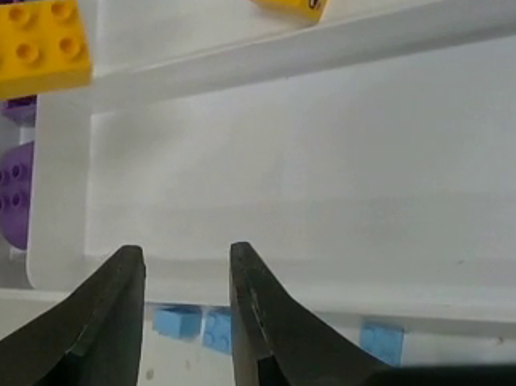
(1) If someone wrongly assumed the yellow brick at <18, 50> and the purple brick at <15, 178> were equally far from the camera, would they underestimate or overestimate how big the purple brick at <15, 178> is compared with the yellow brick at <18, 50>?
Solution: underestimate
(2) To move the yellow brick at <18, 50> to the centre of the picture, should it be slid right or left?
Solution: right
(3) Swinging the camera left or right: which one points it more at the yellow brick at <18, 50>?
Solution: left
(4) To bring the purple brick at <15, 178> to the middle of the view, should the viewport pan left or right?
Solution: left
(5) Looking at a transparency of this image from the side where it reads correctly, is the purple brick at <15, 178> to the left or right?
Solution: left
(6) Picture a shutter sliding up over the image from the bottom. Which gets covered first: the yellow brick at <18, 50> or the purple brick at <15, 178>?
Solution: the purple brick
